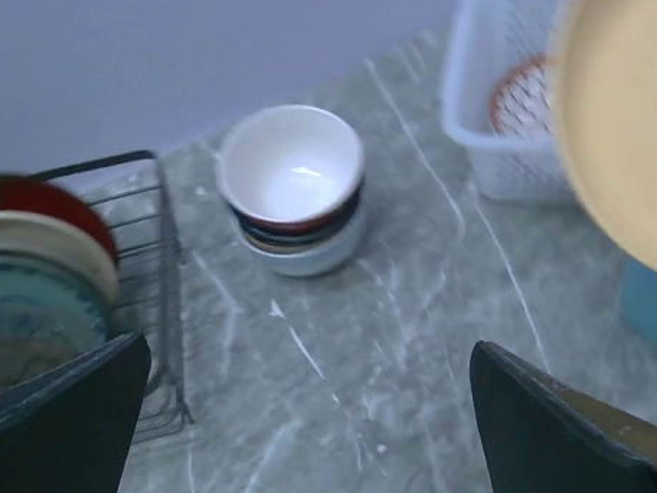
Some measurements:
Depth of the point at <490, 424> from the viewer? (Unit: inches)
5
Looking at this photo, is the point at <290, 365> farther from the camera than the point at <555, 98>?
yes
ok so the point at <114, 453> and the point at <261, 352>, which one is further away from the camera in this shot
point at <261, 352>
Please tell me the depth of the point at <251, 35> as seen from the camera. (Unit: inches)
26
How far is the point at <251, 35> to the point at <290, 365>? (Unit: inches)
15
